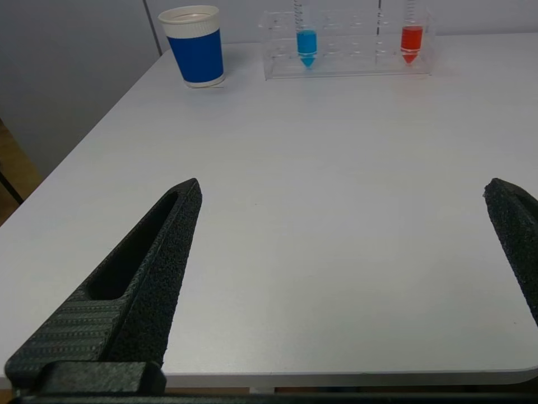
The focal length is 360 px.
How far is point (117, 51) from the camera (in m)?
0.71
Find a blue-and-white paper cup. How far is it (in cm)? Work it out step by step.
Pixel: (191, 27)
Edges: (172, 48), (220, 44)
Apparent span = √((220 − 172)² + (48 − 44)²) = 48 px
Physical span ≈ 6.4 cm
Distance = focal length × physical span / apparent span = 360 × 6.4 / 48 = 48.0 cm
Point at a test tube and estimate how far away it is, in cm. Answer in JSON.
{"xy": [306, 37], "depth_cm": 50.7}
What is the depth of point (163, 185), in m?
0.35
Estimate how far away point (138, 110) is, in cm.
47.8
